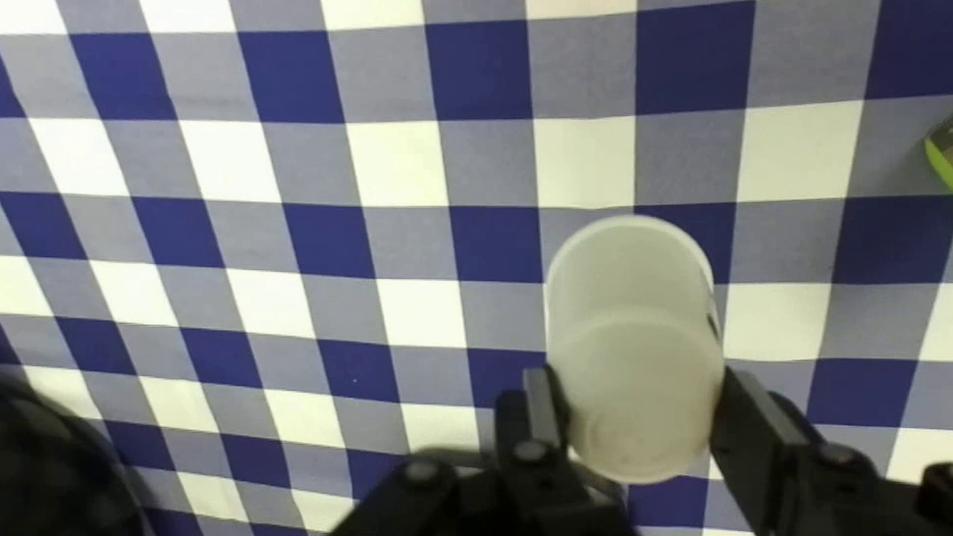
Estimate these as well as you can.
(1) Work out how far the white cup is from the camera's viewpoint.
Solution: Around 14.9cm.
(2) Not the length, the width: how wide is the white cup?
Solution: Approximately 3.8cm.
